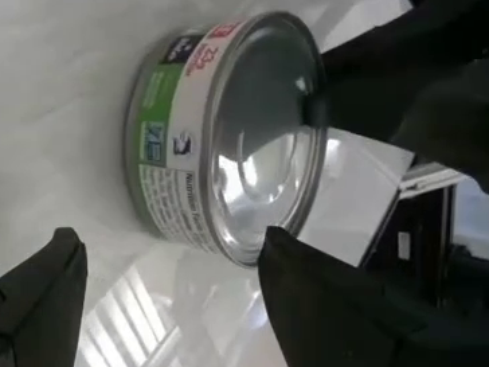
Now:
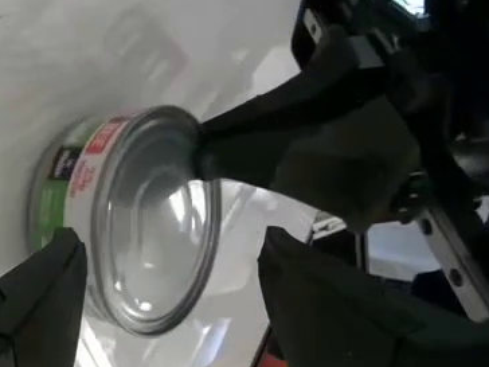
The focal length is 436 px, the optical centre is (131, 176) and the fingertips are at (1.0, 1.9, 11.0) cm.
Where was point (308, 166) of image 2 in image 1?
[434, 115]
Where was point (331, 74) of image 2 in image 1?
out of view
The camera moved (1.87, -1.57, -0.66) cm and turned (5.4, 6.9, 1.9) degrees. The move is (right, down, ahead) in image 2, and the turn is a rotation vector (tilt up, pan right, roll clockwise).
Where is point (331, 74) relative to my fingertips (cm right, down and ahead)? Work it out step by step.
Match in image 1: out of view, so can't triangulate
Estimated depth ~ 18.2 cm
Right of the camera = (x - centre x) * depth / focal length = (331 - 131) * 18.2 / 436 = 8.3 cm
Down from the camera = (y - centre y) * depth / focal length = (74 - 176) * 18.2 / 436 = -4.3 cm
Offset = (right, down, depth) - fingertips = (8.3, -4.3, 18.2) - (1.0, 1.9, 11.0) = (7.3, -6.2, 7.2) cm
If I closed now, would that point be between the fingertips? no
